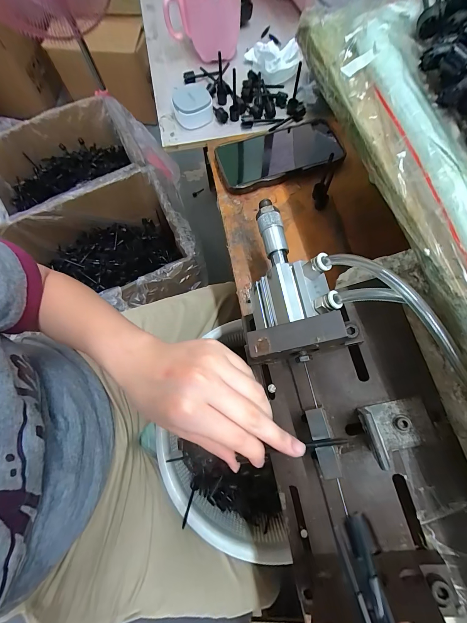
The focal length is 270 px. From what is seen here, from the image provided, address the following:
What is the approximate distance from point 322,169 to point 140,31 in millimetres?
1119

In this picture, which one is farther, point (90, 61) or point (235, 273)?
point (90, 61)

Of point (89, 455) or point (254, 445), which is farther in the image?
point (89, 455)

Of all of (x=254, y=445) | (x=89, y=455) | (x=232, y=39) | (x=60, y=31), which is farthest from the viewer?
(x=60, y=31)

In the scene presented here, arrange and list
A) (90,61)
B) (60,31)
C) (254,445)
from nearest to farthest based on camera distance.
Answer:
(254,445)
(60,31)
(90,61)

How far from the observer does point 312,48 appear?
0.250m

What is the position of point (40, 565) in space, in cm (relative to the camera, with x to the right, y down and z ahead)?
(-20.4, 26.9, 28.3)

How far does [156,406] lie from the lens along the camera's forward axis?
0.182 metres

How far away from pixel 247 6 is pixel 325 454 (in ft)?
2.191

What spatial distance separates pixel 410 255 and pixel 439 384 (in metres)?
0.120

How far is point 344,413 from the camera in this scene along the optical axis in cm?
23.3

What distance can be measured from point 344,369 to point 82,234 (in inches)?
31.96

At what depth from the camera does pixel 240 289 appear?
313 mm

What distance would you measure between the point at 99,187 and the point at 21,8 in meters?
0.437

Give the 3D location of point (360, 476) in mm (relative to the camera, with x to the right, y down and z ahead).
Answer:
(104, 136, 219)

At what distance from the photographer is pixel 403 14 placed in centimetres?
22.2

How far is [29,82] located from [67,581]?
1.771m

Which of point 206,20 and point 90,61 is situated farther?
point 90,61

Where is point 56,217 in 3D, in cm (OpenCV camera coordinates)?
(-47.0, -24.8, 70.8)

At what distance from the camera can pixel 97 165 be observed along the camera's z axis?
2.750 feet

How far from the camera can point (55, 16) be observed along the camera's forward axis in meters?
0.632

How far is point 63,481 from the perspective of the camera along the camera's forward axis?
0.284 meters

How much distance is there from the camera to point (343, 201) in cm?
35.3
